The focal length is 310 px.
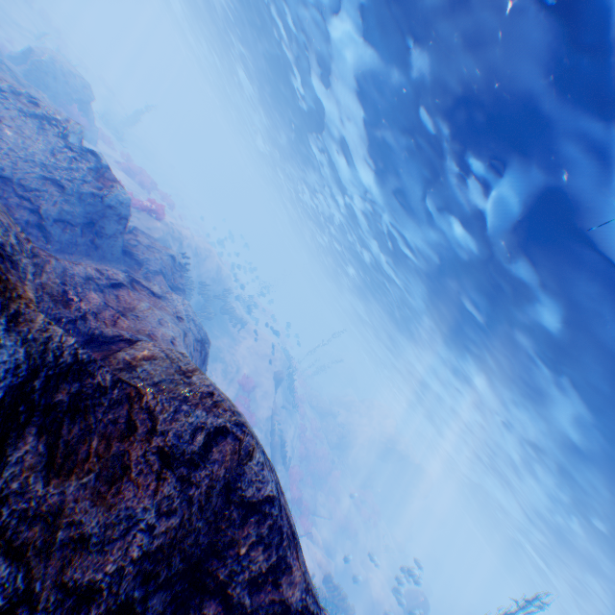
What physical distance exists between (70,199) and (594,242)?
38.1ft

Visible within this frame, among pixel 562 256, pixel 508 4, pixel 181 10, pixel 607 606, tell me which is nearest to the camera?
pixel 508 4

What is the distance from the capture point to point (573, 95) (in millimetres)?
5586

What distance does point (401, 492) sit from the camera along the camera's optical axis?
39.7m

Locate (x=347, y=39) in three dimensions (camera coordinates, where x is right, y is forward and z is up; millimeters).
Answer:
(1390, 10719, 9329)

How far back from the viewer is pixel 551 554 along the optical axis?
22000 mm

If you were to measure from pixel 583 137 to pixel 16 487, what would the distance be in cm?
882

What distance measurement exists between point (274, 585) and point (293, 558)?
0.62 feet

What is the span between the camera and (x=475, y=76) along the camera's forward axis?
7.12 metres

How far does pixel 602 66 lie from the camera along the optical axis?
501 centimetres

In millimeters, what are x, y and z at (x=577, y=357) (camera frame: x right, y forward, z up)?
(7958, 9078, -1489)

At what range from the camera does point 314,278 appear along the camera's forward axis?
69062 mm

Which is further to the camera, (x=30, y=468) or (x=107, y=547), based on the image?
(x=107, y=547)

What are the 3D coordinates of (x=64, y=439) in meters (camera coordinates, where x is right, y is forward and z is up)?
(-1.28, 1.62, -0.69)

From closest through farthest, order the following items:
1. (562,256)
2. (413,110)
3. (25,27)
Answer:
(562,256), (413,110), (25,27)

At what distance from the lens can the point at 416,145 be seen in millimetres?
10453

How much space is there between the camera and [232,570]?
2.03 meters

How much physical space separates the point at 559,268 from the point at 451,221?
3.99 metres

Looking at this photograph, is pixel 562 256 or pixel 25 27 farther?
pixel 25 27

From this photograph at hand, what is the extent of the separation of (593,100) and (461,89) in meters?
3.13

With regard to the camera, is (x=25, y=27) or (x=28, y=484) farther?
(x=25, y=27)

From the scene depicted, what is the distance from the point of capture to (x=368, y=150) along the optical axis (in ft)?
45.0

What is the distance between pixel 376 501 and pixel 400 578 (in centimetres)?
2718
